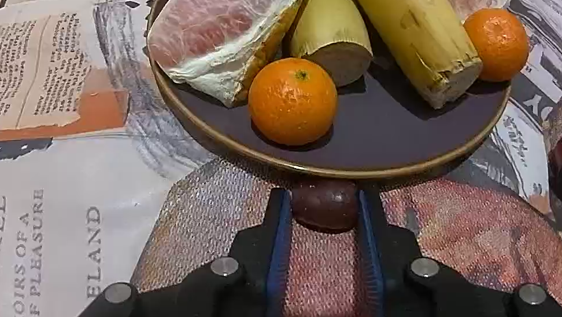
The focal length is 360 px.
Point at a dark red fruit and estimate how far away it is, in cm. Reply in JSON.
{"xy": [326, 217], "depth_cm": 11.8}
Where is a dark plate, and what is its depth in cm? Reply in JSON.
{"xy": [384, 142], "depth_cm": 14.7}
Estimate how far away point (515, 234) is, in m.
0.126
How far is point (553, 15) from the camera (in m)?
0.274
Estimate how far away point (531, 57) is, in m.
0.198
